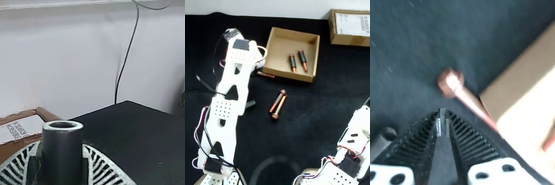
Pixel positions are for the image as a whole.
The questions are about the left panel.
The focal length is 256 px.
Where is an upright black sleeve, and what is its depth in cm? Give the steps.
Position in the image: (63, 162)
Endpoints: (40, 162), (82, 163)
Span in pixels = sqrt((82 - 40)^2 + (163 - 162)^2) = 42 px
Physical span: about 2.0 cm
Depth = focal length * physical span / span in pixels = 256 * 2.0 / 42 = 12.2 cm
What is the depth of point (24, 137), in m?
0.43
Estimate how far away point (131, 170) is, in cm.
39.8
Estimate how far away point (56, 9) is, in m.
0.52
